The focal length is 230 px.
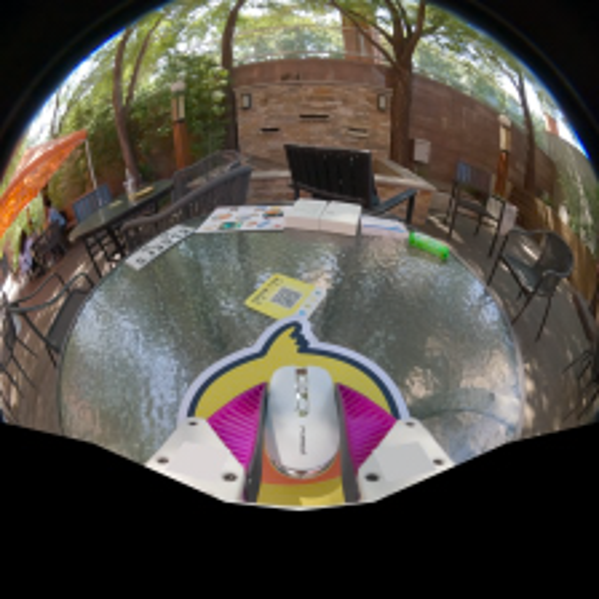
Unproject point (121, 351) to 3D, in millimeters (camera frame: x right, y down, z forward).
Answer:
(-243, 72, 242)

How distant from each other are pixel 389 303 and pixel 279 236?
253mm

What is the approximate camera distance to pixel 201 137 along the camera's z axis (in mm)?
2745

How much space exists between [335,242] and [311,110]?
3.908 meters

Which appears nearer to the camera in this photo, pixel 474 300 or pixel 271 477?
pixel 271 477

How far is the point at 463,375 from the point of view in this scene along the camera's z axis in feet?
0.698

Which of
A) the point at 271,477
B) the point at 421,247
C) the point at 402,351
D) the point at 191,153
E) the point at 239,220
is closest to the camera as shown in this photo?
the point at 271,477

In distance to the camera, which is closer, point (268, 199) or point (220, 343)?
point (220, 343)

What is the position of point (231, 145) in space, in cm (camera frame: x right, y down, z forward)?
(-118.0, -263.3, 326.4)

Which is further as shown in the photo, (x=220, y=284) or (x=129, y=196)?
(x=129, y=196)

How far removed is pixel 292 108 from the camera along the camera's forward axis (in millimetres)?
2911

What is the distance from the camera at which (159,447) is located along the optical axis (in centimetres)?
15.9

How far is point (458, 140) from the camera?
2838 mm

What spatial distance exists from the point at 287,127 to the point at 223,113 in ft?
3.695

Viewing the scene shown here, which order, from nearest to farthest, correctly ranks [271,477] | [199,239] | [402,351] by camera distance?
[271,477] → [402,351] → [199,239]

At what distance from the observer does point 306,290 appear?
0.329 metres

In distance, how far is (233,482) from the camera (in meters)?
0.058

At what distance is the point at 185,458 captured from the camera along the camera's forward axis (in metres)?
0.065

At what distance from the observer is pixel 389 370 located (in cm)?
22.9

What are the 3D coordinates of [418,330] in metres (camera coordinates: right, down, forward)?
(0.151, 0.040, 0.269)

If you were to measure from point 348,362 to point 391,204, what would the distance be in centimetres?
93.5

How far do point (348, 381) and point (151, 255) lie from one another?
0.453 m

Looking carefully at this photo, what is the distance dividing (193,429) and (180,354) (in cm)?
18.5
